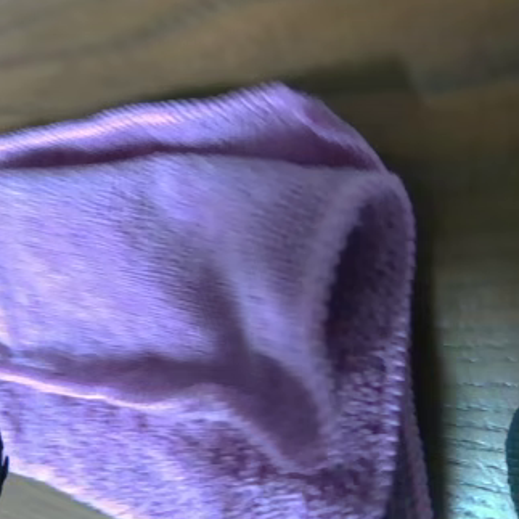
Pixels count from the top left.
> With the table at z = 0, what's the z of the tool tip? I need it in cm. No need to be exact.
4cm
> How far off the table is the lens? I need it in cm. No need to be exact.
11cm
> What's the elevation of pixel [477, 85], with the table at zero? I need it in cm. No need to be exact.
0cm
